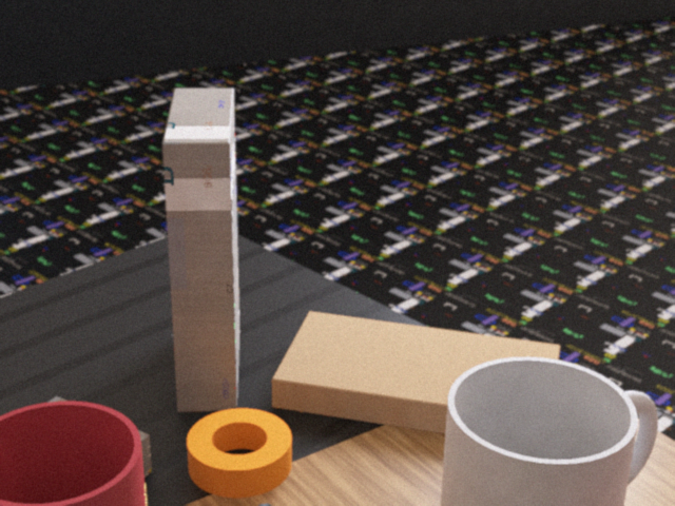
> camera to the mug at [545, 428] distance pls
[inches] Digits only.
23.8
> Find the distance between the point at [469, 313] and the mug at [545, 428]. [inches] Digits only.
70.8
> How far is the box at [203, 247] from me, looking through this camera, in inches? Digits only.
25.5
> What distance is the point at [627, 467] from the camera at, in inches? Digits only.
21.0
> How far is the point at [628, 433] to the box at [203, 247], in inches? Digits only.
10.3
